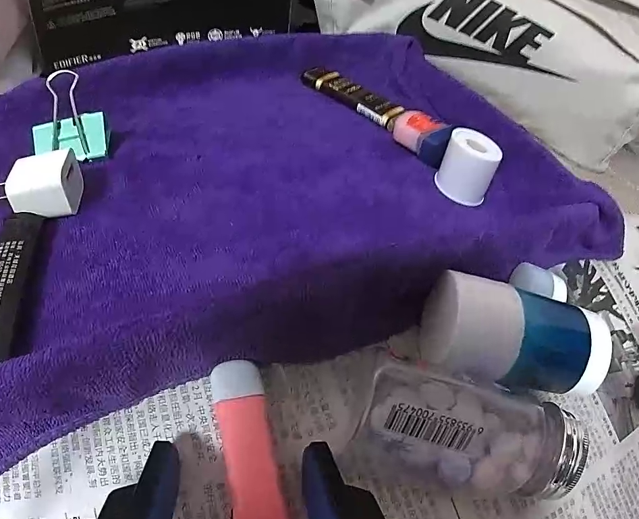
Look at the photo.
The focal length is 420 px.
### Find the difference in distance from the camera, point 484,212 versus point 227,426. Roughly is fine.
4in.

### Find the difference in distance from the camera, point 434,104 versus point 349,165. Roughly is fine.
2in.

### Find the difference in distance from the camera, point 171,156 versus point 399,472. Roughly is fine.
4in.

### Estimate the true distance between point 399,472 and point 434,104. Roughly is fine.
10in.

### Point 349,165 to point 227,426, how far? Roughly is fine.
6in.

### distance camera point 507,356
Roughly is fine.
5in.

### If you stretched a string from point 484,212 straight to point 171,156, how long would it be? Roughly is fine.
7in.

